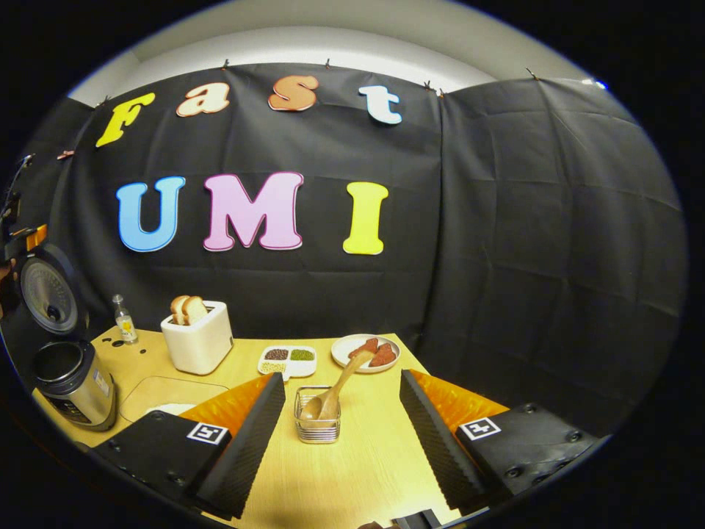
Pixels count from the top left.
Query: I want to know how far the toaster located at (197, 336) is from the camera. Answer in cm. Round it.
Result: About 46cm.
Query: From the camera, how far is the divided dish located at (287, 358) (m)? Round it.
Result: About 0.60m.
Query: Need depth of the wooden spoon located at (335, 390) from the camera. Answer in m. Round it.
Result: About 0.36m.
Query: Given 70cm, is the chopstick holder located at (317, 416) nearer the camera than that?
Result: Yes.
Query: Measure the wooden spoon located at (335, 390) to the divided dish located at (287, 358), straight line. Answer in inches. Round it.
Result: About 12in.
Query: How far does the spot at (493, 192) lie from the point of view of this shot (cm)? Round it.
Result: About 89cm.
